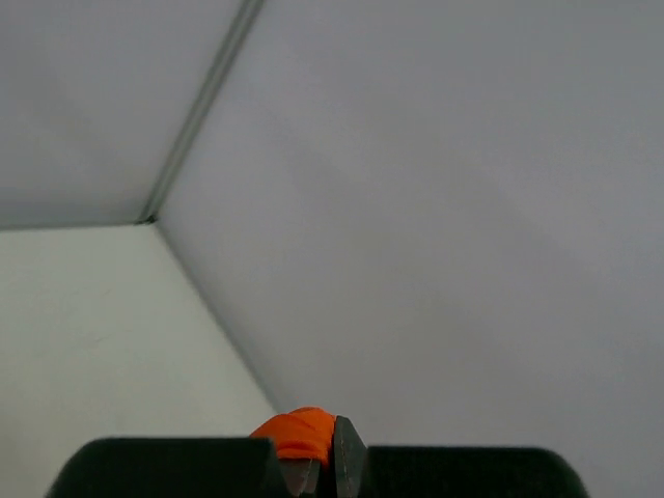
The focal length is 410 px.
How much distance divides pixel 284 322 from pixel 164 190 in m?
0.335

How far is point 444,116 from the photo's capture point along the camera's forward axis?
477 millimetres

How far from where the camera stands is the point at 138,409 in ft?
1.778

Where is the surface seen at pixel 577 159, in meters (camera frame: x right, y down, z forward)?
(0.250, -0.099, 0.412)

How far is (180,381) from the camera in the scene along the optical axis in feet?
1.934

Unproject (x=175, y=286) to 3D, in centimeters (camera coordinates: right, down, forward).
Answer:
(-26.2, 5.2, 67.2)

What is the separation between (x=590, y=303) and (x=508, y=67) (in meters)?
0.266

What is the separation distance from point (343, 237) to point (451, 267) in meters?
0.155

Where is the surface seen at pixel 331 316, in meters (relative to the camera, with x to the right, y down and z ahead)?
(-0.002, 0.092, 0.606)

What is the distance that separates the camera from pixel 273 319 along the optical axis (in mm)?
672

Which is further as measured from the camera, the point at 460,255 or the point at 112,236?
the point at 112,236

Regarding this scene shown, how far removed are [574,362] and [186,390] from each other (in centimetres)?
50.5

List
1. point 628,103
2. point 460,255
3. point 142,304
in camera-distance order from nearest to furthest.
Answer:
1. point 628,103
2. point 460,255
3. point 142,304

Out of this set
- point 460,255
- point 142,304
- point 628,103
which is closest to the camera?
point 628,103

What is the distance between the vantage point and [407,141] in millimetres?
501

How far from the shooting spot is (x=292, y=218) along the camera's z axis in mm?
614

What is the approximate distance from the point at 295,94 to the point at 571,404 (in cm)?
52.0

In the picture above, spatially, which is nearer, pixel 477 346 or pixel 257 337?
pixel 477 346

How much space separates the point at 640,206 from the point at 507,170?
0.129m

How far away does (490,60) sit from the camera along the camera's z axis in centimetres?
44.2

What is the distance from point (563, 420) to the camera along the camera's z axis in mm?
448

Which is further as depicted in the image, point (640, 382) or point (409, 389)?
point (409, 389)

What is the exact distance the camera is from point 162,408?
22.01 inches
